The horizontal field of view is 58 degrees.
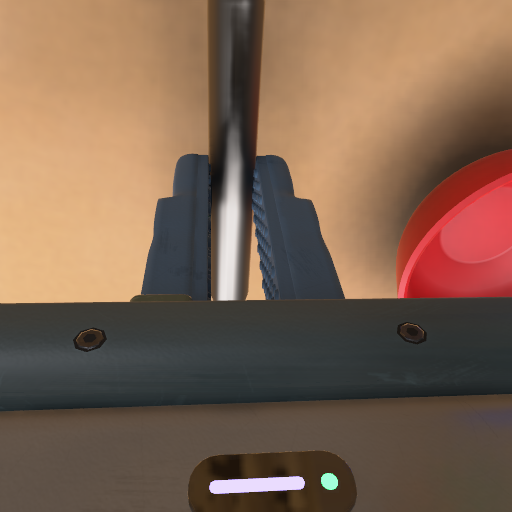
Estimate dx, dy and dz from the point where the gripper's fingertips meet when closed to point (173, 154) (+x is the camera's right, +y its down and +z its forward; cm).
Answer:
(-2.7, -1.7, 3.8)

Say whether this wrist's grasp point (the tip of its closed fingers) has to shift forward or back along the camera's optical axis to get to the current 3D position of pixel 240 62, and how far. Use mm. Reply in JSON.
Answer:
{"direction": "back", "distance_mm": 31}

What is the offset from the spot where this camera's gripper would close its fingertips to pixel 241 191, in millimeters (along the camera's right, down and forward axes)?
(4, 5, -6)

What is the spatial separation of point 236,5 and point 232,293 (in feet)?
0.33

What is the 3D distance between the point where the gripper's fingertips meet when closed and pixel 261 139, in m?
0.04

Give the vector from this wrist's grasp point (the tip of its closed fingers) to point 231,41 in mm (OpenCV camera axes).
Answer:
(2, -32, -35)

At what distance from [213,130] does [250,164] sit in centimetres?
1.6

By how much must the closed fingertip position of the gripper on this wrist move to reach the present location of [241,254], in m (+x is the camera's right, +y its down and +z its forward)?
(0.003, 0.026, 0.011)

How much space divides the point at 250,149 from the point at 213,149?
0.01 meters

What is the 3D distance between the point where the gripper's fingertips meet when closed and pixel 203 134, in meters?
0.04

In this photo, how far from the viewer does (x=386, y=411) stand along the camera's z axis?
0.205 ft

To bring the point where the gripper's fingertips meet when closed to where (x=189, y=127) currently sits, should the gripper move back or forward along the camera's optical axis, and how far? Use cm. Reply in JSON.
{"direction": "forward", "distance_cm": 3.2}

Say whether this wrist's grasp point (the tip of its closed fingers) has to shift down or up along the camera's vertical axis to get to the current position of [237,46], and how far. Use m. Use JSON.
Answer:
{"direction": "up", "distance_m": 0.031}

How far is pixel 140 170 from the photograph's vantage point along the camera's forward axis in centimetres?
20.3

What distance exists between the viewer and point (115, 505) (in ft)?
0.17

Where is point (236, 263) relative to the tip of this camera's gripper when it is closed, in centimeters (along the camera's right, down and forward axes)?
(0.1, 2.9, 1.2)

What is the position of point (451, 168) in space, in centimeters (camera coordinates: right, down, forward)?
(9.0, -4.0, 21.4)

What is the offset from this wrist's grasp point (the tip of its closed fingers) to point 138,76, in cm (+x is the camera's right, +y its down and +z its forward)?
(-3.7, -4.3, 1.8)

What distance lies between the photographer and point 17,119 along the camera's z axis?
0.19m

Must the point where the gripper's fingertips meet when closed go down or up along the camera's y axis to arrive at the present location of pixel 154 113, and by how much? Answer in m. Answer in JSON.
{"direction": "up", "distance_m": 0.032}
